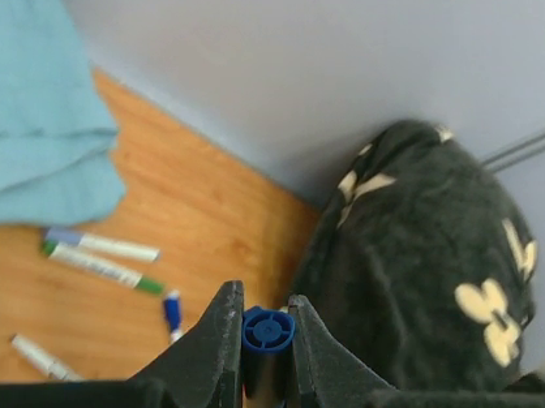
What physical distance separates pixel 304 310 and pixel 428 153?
0.650 m

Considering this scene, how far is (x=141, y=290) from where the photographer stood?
46.2 cm

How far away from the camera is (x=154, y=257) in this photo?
0.485 metres

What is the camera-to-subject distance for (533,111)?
0.837 m

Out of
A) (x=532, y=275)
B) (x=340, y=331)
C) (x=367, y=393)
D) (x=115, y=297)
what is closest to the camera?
(x=367, y=393)

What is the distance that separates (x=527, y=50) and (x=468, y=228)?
0.269m

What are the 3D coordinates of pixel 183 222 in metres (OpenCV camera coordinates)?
(-0.099, 0.021, 0.566)

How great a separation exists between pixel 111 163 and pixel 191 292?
6.04 inches

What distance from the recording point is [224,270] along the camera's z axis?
1.943 feet

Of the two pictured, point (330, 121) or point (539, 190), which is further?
point (539, 190)

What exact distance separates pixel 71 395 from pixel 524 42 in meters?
0.787

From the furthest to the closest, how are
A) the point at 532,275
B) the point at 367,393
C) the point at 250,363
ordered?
the point at 532,275, the point at 250,363, the point at 367,393

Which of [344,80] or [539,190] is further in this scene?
[539,190]

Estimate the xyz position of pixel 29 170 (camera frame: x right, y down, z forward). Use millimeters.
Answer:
(-179, -25, 375)

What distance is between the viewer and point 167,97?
25.09 inches

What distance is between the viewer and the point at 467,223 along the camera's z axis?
0.658 meters

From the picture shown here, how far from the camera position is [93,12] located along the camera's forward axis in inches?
20.56

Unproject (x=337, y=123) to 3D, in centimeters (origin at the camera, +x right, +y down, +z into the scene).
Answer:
(9.4, -11.7, 75.7)

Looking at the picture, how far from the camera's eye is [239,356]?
98 mm

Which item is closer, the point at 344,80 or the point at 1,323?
the point at 1,323

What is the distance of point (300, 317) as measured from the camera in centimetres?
11.6

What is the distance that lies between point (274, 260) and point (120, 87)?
0.975ft
